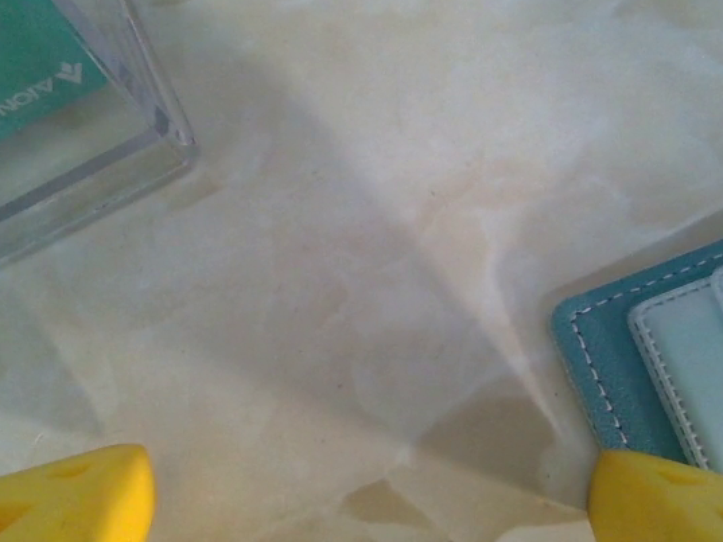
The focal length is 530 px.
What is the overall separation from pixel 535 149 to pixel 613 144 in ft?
0.05

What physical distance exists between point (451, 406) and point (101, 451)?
61mm

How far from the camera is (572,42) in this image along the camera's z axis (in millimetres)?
106

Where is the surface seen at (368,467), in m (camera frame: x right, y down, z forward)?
(0.001, 0.036, 0.097)

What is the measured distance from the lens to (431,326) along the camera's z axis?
100mm

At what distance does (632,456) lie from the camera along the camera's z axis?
85 millimetres

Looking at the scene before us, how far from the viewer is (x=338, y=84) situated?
0.357 feet

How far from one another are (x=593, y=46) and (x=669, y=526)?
0.09 m

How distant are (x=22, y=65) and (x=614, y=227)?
0.11m

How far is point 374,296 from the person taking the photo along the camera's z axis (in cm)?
10.2

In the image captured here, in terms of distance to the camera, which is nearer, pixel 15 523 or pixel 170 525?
pixel 15 523

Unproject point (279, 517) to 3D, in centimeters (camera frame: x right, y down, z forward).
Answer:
(-1.5, 4.6, 9.7)

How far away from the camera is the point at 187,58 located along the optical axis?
4.43 inches

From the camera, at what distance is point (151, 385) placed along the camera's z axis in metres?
0.10

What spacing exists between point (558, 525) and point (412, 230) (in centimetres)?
6.0

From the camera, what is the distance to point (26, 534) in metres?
0.06

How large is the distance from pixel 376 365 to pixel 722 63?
0.09m

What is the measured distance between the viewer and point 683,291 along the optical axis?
0.301 ft

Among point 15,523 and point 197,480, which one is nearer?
point 15,523

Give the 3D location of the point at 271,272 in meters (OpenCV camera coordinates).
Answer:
(-0.018, 0.000, 0.104)
